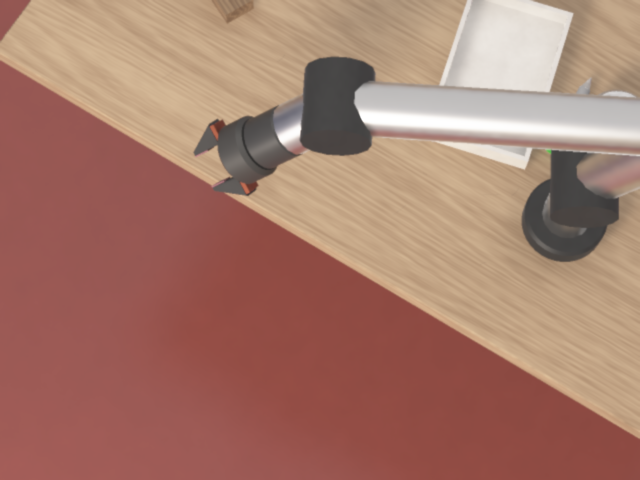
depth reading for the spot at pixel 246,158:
1.7 m
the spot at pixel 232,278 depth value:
2.8 m
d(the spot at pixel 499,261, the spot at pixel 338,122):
0.4 m
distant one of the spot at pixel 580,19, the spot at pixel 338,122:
The spot at pixel 580,19
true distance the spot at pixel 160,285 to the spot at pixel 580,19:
1.1 m
